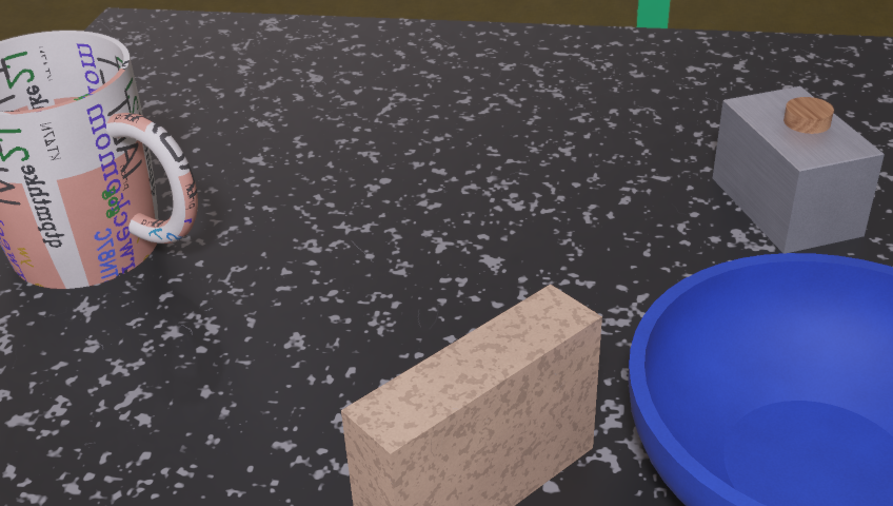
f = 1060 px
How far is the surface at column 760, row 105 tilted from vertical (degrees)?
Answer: 90
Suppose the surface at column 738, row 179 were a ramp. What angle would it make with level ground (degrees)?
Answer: 90
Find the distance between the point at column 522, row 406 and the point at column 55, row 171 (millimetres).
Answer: 218
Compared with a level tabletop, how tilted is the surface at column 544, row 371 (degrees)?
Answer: 90
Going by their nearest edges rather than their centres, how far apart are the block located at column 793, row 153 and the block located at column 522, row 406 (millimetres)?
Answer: 146
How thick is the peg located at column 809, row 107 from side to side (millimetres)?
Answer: 20
